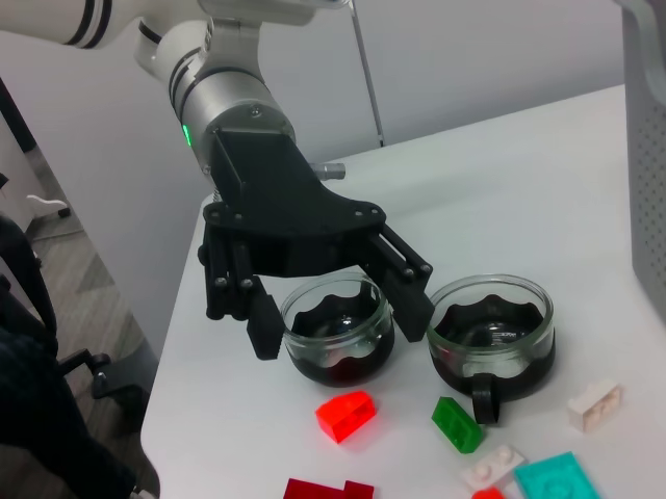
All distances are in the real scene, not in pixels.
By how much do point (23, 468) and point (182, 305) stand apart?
122.0 centimetres

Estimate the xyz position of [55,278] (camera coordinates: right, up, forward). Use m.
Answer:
(-1.074, -0.097, 2.406)

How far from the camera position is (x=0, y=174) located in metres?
2.534

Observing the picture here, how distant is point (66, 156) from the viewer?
753 mm

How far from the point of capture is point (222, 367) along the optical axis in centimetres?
47.3

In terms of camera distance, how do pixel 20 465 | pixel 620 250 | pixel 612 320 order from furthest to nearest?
1. pixel 20 465
2. pixel 620 250
3. pixel 612 320

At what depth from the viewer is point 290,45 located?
2.300ft

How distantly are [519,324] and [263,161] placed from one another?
196mm

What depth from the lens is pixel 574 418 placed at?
0.345 metres

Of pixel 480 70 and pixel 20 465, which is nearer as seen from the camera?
pixel 480 70

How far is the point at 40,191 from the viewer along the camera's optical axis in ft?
9.922

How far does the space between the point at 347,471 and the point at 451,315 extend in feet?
0.384

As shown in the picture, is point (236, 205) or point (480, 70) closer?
point (236, 205)

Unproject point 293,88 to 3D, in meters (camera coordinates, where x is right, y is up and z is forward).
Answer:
(-0.053, 0.189, 0.727)

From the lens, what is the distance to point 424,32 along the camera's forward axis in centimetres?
70.3

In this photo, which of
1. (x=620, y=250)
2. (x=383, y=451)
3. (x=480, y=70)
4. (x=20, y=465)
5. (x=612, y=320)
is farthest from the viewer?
(x=20, y=465)

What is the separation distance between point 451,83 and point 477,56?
0.132 ft

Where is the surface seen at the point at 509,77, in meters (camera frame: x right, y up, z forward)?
(0.197, 0.203, 0.736)

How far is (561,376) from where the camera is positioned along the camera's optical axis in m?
0.383

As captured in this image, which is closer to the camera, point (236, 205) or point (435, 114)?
point (236, 205)

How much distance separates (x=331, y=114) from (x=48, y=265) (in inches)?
83.53

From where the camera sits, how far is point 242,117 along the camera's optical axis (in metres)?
0.346

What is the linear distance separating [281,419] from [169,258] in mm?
471
